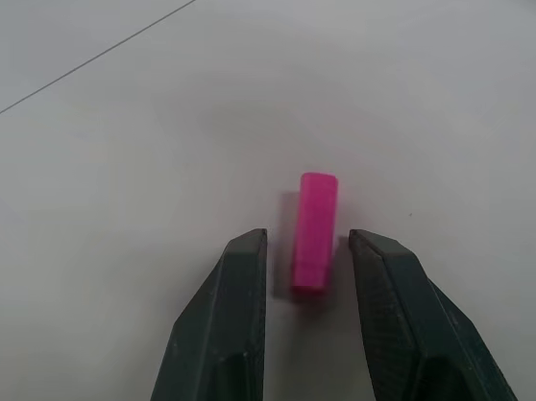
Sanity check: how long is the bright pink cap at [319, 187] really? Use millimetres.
31 millimetres
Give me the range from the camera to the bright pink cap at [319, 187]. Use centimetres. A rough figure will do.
10 centimetres
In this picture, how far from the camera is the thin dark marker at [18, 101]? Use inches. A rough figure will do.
5 inches
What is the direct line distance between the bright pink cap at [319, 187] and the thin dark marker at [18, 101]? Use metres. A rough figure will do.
0.11 metres
